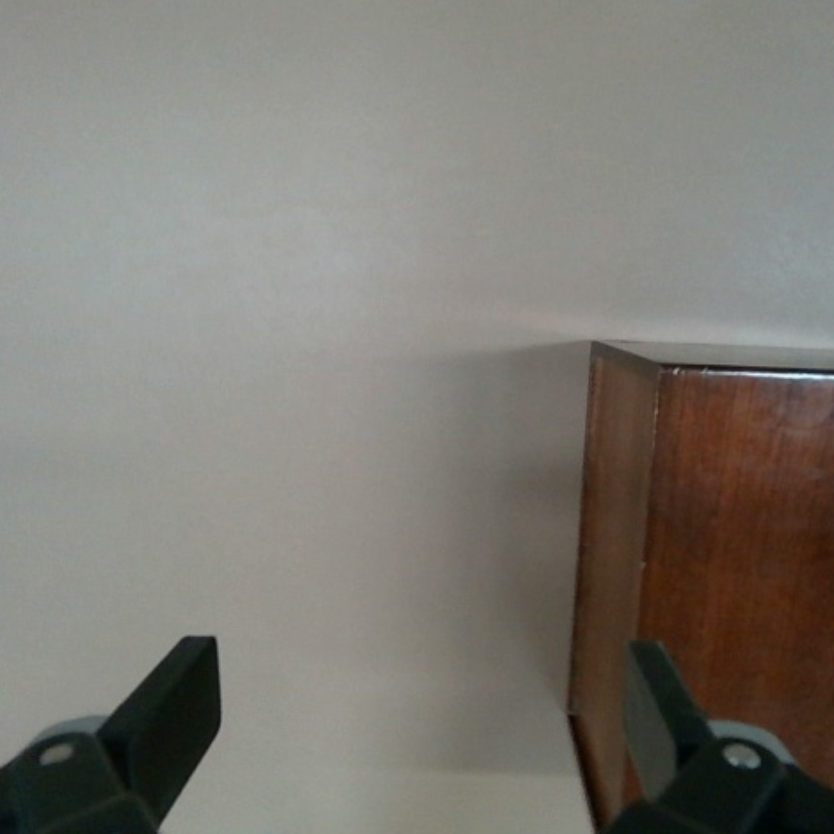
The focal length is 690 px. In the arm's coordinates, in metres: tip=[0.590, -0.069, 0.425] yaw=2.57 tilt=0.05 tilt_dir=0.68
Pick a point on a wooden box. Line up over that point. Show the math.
Wooden box: at (804, 521)
Spot straight below the gripper: (460, 421)
Error right in the picture ≈ 0.197 m
Error up in the picture ≈ -0.030 m
Picture right, in the arm's axes = (cos(yaw), sin(yaw)) = (cos(2.57), sin(2.57)) = (-0.841, 0.541)
Picture up, in the arm's axes = (-sin(yaw), cos(yaw)) = (-0.541, -0.841)
Move = error right · picture right + error up · picture up = 0.197 · (-0.841, 0.541) + (-0.030) · (-0.541, -0.841) = (-0.149, 0.132) m
Target = tip + move = (0.590, -0.069) + (-0.149, 0.132) = (0.441, 0.063) m
Length of the move = √((-0.149)² + 0.132²) = 0.199 m
Lined up already (within 0.02 m)? 0.199 ≥ 0.02, so no
